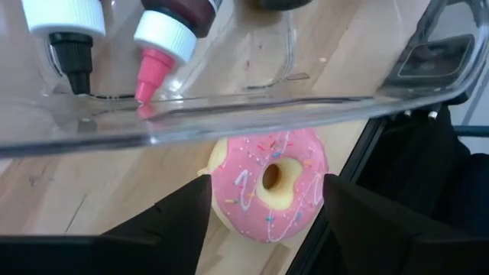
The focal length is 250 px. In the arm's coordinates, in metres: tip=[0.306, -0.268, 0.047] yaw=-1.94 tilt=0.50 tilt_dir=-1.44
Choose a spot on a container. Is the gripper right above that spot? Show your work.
Container: pixel (335, 61)
Spot straight below the gripper: (237, 167)
Error right in the image ≈ 0.099 m
Error up in the image ≈ 0.071 m
Image right, in the arm's axes = (cos(yaw), sin(yaw)) = (cos(-1.94), sin(-1.94)) = (-0.361, -0.933)
Image up, in the arm's axes = (-sin(yaw), cos(yaw)) = (0.933, -0.361)
Move = error right × image right + error up × image up = 0.099 × (-0.361, -0.933) + 0.071 × (0.933, -0.361) = (0.031, -0.118) m
Goal = tip + move = (0.306, -0.268) + (0.031, -0.118) = (0.337, -0.386) m
Length of the move = √(0.031² + (-0.118)²) = 0.122 m
Lined up (within 0.02 m)? 0.122 ≥ 0.02, so no
